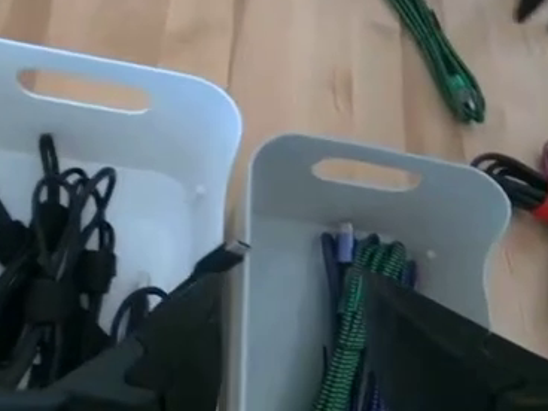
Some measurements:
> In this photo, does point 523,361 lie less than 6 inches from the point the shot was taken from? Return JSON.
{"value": true}
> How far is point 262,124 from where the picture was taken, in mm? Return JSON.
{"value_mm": 315}
